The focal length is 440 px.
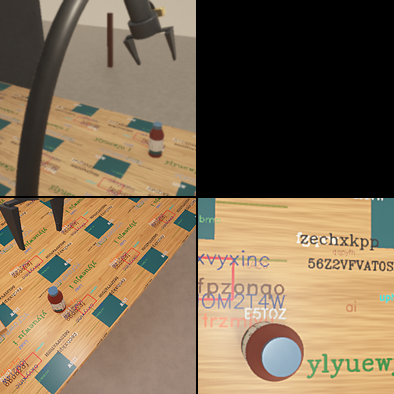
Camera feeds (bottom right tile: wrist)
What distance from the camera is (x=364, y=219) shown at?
1.589 ft

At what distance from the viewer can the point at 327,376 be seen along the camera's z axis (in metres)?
0.471

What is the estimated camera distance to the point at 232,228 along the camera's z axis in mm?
460

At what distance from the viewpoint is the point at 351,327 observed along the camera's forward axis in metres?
0.478

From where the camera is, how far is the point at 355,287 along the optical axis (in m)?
0.480

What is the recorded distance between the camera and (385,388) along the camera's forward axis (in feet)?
1.582

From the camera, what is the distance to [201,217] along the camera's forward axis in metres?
0.455

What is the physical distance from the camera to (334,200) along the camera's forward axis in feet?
1.572
